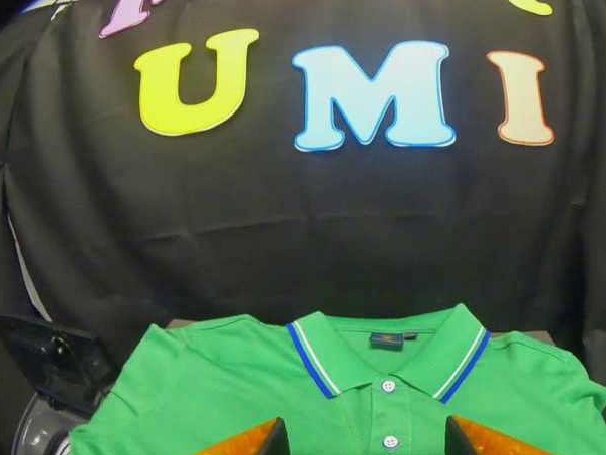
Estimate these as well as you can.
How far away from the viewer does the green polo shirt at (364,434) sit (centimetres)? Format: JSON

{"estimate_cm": 15.6}

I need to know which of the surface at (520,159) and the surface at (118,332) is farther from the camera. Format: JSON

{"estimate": "surface at (118,332)"}

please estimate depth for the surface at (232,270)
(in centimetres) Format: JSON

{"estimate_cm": 81.5}

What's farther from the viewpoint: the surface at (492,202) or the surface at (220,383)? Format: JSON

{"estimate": "surface at (492,202)"}

